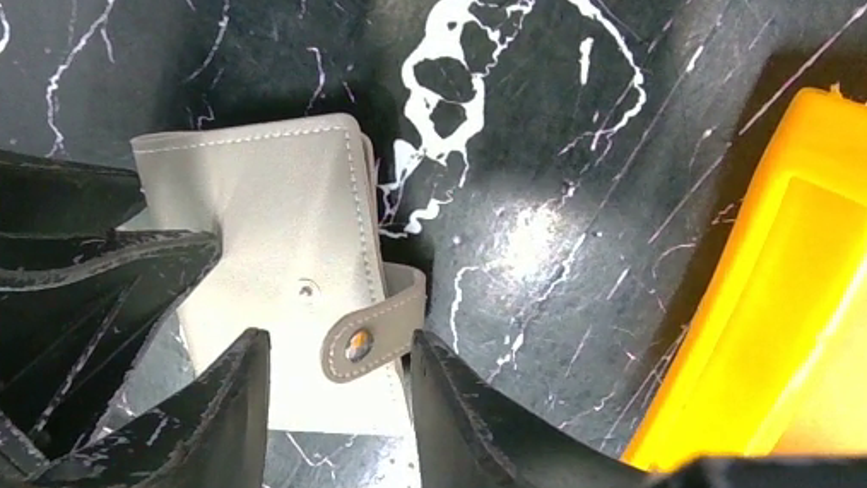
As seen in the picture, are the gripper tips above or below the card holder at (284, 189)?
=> In the picture, the gripper tips are below the card holder at (284, 189).
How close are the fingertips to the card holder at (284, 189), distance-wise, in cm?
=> 6.3 cm, roughly.
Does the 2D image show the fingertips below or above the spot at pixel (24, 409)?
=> In the 2D image, the fingertips are above the spot at pixel (24, 409).
